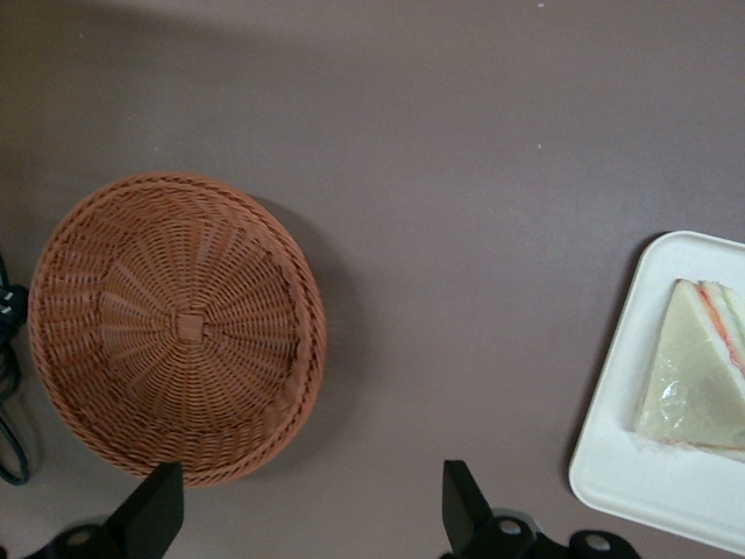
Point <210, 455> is 39 mm above the table.
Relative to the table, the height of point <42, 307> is 52 mm.
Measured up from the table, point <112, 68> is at 0 mm.
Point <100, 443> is 55 mm above the table.
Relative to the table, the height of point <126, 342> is 16 mm.
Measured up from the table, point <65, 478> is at 0 mm.
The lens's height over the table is 429 mm.
